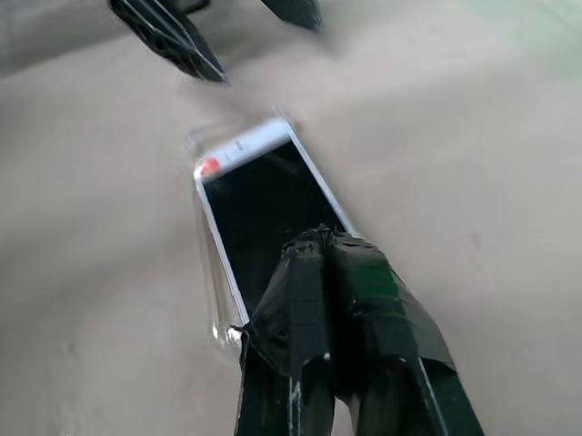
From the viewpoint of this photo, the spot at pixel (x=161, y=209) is 19 cm away.
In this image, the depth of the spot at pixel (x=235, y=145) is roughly 20 cm.
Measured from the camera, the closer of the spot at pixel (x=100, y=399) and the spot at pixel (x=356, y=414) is the spot at pixel (x=356, y=414).
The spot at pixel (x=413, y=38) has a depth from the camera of 22 cm.
